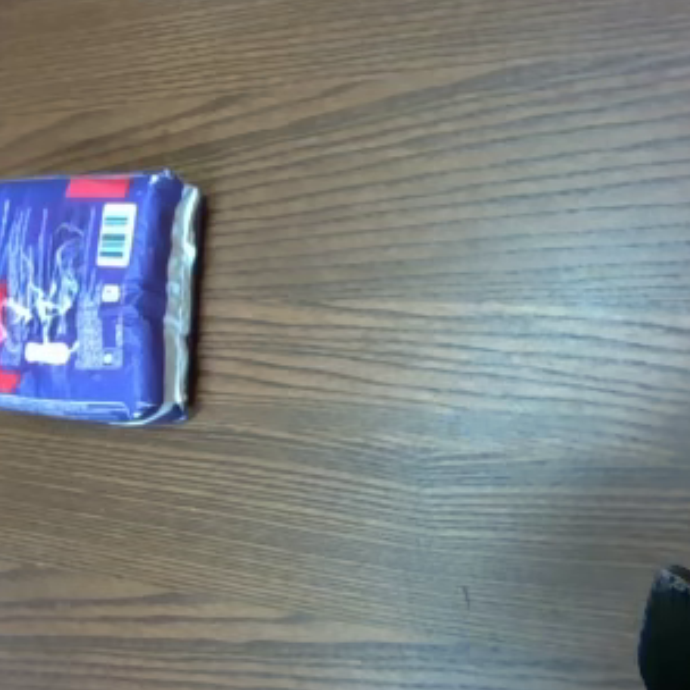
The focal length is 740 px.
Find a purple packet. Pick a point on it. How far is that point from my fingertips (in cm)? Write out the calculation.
Where the fingertips would meet: at (280, 605), depth ≈ 9.5 cm
Purple packet: at (85, 246), depth ≈ 38.3 cm
Forward = object depth − fingertip depth = 38.3 − 9.5 = 28.8 cm
Right of the fingertips ≈ -10.2 cm
Down from the fingertips ≈ -8.1 cm
Distance = √(forward² + right² + down²) = √(28.8² + (-10.2)² + (-8.1)²) = 31.6 cm
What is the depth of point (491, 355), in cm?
36.0
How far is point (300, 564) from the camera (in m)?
0.386
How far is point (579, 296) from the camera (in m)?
0.347
